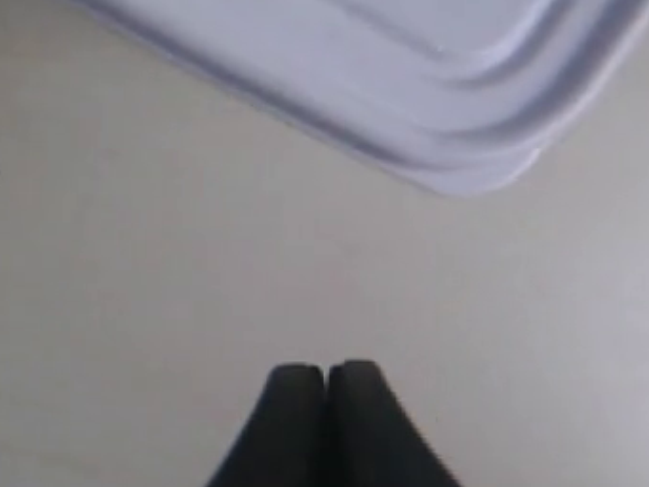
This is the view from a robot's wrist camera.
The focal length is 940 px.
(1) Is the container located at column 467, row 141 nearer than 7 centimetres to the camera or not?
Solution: No
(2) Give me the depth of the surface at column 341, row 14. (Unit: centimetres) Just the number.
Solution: 12.1
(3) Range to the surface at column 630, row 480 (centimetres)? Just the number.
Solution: 23.9
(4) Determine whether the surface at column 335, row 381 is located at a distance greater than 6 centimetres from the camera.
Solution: Yes
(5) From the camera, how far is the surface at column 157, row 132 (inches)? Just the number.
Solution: 7.1
